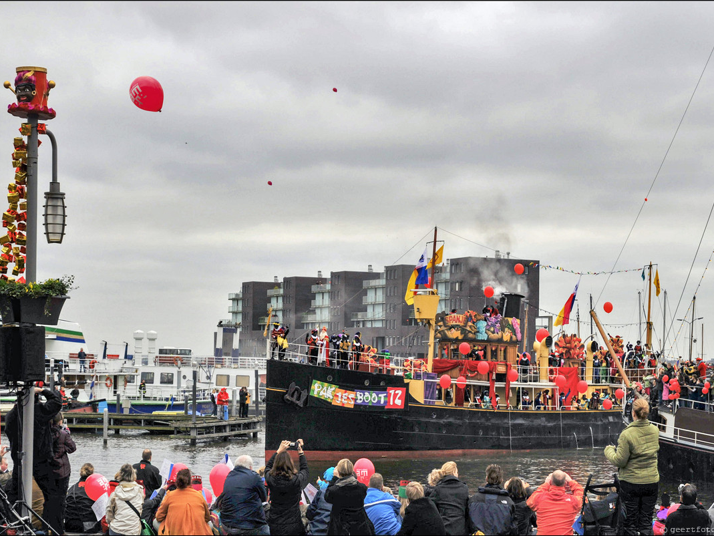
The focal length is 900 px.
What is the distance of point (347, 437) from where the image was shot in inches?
1236

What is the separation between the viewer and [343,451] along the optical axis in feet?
102

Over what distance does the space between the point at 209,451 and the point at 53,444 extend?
84.6ft

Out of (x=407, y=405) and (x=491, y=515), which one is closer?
(x=491, y=515)

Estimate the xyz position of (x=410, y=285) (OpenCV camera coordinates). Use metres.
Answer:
(2.00, 0.64, 33.78)

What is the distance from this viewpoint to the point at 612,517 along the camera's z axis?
10.7 metres

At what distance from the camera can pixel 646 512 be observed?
10.6 metres

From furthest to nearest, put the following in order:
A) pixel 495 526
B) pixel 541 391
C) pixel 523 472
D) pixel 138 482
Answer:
pixel 541 391, pixel 523 472, pixel 138 482, pixel 495 526

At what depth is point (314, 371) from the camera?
31.1 meters

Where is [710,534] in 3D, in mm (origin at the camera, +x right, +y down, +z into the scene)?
(3898, 2932, 9897)

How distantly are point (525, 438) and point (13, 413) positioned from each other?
88.4ft

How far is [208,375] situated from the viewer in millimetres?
58511

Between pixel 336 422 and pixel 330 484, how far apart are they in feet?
70.7

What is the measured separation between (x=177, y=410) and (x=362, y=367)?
19.2m

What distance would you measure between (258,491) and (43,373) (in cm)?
277

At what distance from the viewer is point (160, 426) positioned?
40934mm

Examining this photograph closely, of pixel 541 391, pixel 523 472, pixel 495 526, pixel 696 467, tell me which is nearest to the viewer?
pixel 495 526

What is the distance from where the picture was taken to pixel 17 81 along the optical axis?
10811mm

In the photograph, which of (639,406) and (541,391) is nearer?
(639,406)

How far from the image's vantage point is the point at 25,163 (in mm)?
10974

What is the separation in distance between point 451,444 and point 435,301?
5.30 meters

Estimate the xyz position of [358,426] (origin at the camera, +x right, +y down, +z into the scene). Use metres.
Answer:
(0.05, 5.51, 31.53)

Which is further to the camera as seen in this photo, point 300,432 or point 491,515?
point 300,432
